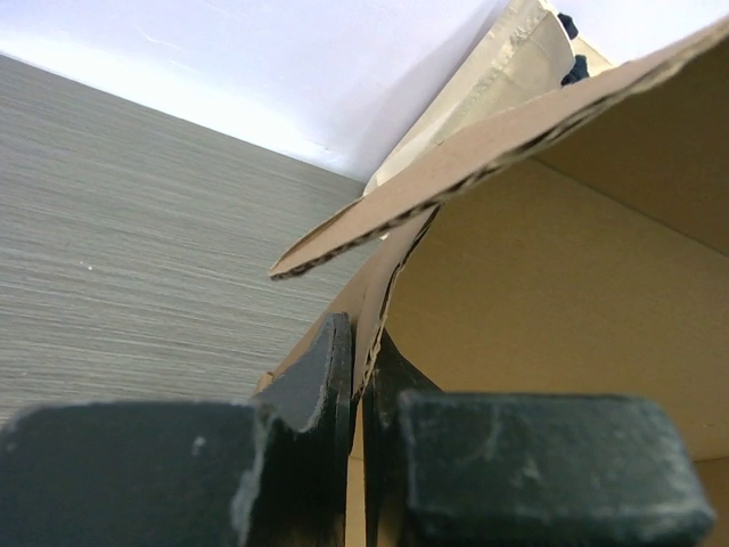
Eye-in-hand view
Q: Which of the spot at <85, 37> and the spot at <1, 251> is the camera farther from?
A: spot at <85, 37>
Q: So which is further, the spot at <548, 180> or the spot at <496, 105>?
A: spot at <496, 105>
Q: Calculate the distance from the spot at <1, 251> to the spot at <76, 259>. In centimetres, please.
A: 3.9
